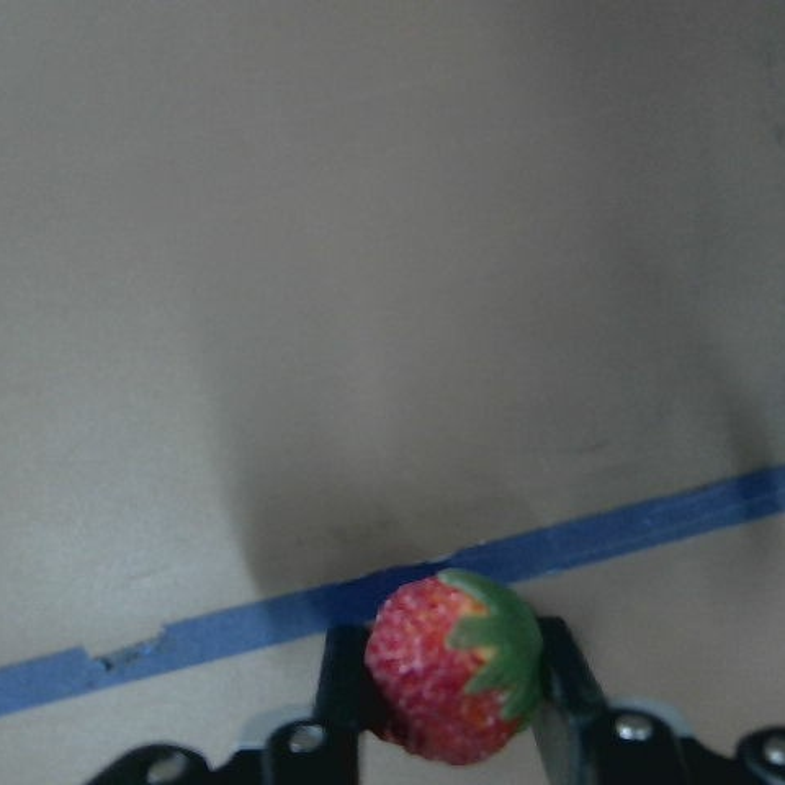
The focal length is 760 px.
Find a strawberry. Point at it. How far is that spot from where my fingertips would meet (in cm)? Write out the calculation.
Where the fingertips would meet: at (446, 668), depth ≈ 16.0 cm
Strawberry: at (453, 654), depth ≈ 13.4 cm
Ahead = object depth - fingertip depth = 13.4 - 16.0 = -2.6 cm
Right of the fingertips ≈ -0.1 cm
Down from the fingertips ≈ -1.2 cm
Distance = √(ahead² + right² + down²) = √((-2.6)² + (-0.1)² + (-1.2)²) = 2.9 cm
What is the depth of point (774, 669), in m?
0.16
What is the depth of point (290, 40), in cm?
13.5
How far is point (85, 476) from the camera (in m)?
0.14
